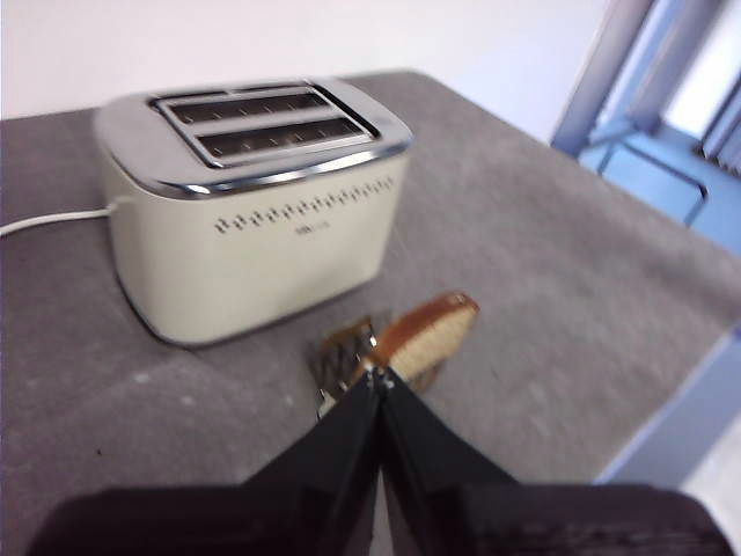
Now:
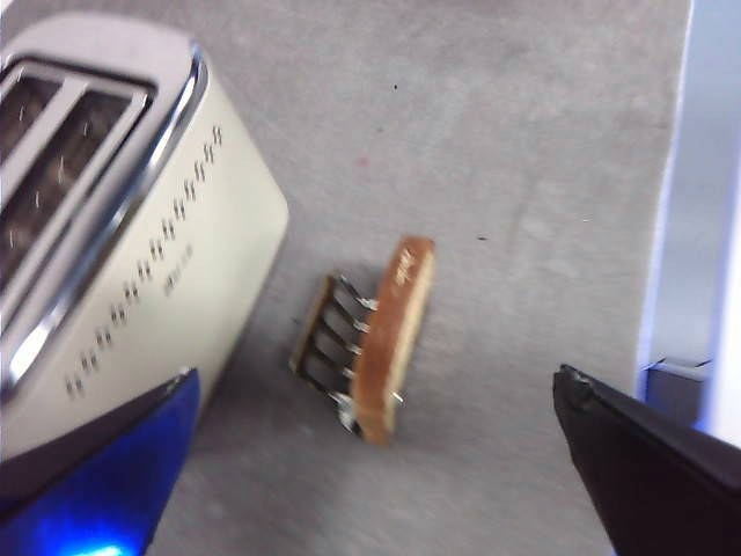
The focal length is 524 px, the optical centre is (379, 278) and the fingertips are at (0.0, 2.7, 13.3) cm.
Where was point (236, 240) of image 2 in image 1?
[346, 250]
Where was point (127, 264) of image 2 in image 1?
[294, 196]
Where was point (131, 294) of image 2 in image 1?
[283, 213]
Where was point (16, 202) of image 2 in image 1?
[257, 132]
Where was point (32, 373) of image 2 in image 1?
[212, 194]
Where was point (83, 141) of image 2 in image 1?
[317, 135]
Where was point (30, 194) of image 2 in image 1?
[269, 135]
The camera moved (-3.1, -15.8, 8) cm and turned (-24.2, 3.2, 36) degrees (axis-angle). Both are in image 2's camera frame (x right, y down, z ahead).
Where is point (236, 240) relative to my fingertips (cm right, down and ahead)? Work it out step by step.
Match in image 1: (346, 250)
Lens distortion: small
Without the rotation = (346, 250) rotated by (24.2, -3.2, -36) degrees = (228, 63)
Parallax in y = 63 − 240 = -177 px
Pixels from centre = 63 − 278 = -215 px
Depth = (focal length × move down − pixels from centre × move ahead) / parallax = (524 × (-15.8) − (-215) × 8) / (-177) = (-8279.2 − (-1720)) / (-177) = -6559.2 / (-177) = 37.1 cm
Right of the camera = (x − centre x) × depth / focal length = (236 − 379) × 37.1 / 524 = -10.1 cm
Down from the camera = (y − centre y) × depth / focal length = (240 − 278) × 37.1 / 524 = -2.7 cm
From the fingertips = (right, down, depth) − fingertips = (-10.1, -2.7, 37.1) − (0.0, 2.7, 13.3) = (-10.1, -5.4, 23.8) cm
Would the fingertips close on that exact spot? no
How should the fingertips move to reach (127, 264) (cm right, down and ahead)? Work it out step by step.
Match in image 1: (294, 196)
Lens distortion: small
Without the rotation = (294, 196) rotated by (24.2, -3.2, -36) degrees = (139, 44)
Parallax in y = 44 − 264 = -220 px
Pixels from centre = 44 − 278 = -234 px
Depth = (focal length × move down − pixels from centre × move ahead) / parallax = (524 × (-15.8) − (-234) × 8) / (-220) = (-8279.2 − (-1872)) / (-220) = -6407.2 / (-220) = 29.1 cm
Right of the camera ≈ -13.8 cm
Down from the camera ≈ -0.8 cm
From the fingertips = (right, down, depth) − fingertips = (-13.8, -0.8, 29.1) − (0.0, 2.7, 13.3) = (-13.8, -3.5, 15.8) cm
Would the fingertips close on that exact spot? no
